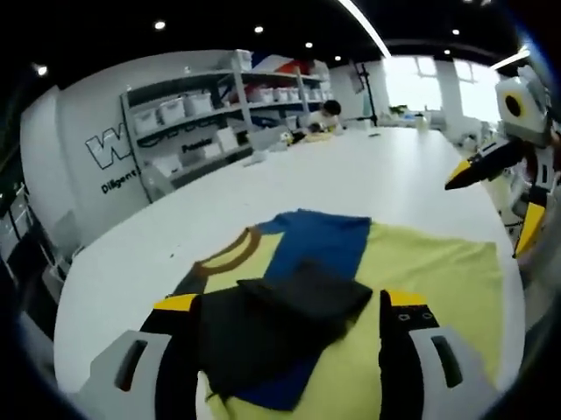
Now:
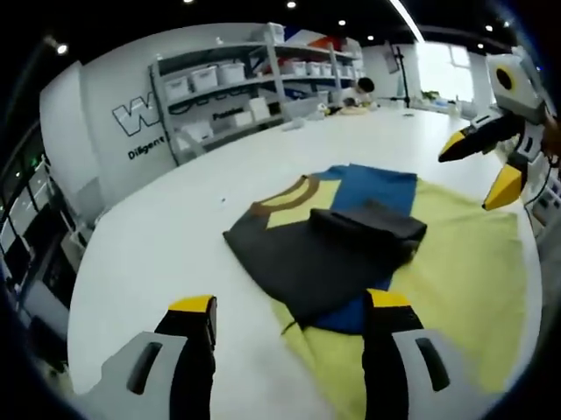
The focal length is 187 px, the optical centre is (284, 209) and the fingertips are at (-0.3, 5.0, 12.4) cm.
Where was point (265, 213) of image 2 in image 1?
[204, 276]
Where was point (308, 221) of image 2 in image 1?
[240, 289]
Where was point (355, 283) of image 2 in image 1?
[279, 359]
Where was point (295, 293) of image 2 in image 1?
[219, 366]
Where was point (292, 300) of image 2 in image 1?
[215, 372]
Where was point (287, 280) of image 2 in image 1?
[213, 351]
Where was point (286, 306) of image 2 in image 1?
[207, 378]
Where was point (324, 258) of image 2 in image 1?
[250, 332]
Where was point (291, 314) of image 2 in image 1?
[210, 387]
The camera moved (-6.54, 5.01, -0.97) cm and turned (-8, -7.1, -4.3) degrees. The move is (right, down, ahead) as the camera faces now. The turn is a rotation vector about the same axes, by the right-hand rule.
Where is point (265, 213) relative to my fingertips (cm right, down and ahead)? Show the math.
In image 1: (204, 276)
Lens distortion: too large to triangulate
Depth by eye ≈ 28.4 cm
Right of the camera = (x - centre x) * depth / focal length = (265 - 284) * 28.4 / 187 = -2.9 cm
Down from the camera = (y - centre y) * depth / focal length = (213 - 209) * 28.4 / 187 = 0.6 cm
Offset = (right, down, depth) - fingertips = (-2.9, 0.6, 28.4) - (-0.3, 5.0, 12.4) = (-2.6, -4.4, 16.0) cm
Would the fingertips close on that exact spot? no
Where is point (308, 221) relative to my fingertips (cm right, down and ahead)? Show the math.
In image 1: (240, 289)
Lens distortion: too large to triangulate
Depth by eye ≈ 24.2 cm
Right of the camera = (x - centre x) * depth / focal length = (308 - 284) * 24.2 / 187 = 3.1 cm
Down from the camera = (y - centre y) * depth / focal length = (221 - 209) * 24.2 / 187 = 1.6 cm
Offset = (right, down, depth) - fingertips = (3.1, 1.6, 24.2) - (-0.3, 5.0, 12.4) = (3.4, -3.4, 11.8) cm
Would the fingertips close on that exact spot? no
